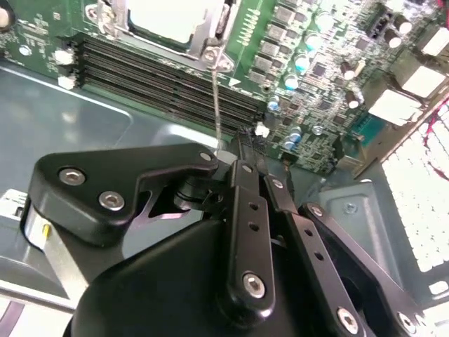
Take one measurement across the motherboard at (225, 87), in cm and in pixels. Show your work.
Physical size ≈ 24.3 cm
Endpoints: (62, 87), (442, 87)
Size in pixels = 442 - 62 = 380 px
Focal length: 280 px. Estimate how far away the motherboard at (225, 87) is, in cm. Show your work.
Depth = focal length × physical size / size in pixels = 280 × 24.3 / 380 = 17.9 cm
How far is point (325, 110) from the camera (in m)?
0.202
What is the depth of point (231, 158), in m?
0.130
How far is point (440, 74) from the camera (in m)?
0.146
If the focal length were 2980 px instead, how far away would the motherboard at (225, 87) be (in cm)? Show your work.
Depth = focal length × physical size / size in pixels = 2980 × 24.3 / 380 = 190.6 cm
